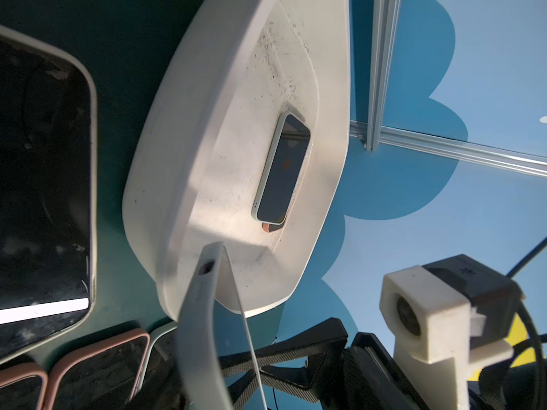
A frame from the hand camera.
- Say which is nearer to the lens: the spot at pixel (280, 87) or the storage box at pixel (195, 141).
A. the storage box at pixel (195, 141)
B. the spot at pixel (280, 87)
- A.
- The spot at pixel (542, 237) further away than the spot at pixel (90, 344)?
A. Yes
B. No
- A.
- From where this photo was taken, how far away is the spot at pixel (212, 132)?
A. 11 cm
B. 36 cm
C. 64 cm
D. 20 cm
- A.
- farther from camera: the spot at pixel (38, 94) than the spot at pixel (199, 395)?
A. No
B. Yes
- B.
